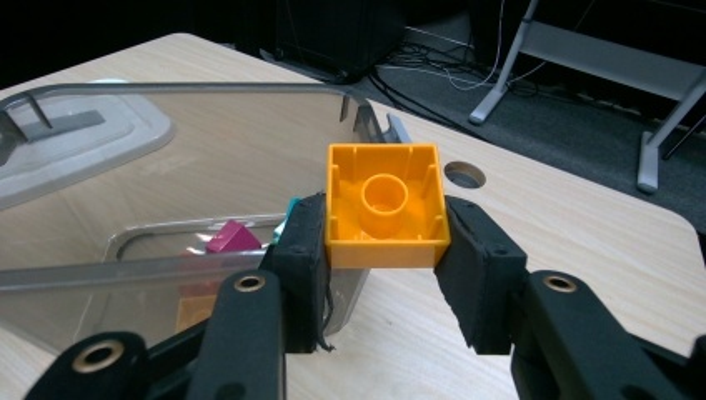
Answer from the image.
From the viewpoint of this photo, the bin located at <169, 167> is 29.5 centimetres away.
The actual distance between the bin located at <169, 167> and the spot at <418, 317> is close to 23.7 centimetres.
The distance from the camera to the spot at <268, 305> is 6.3 centimetres.
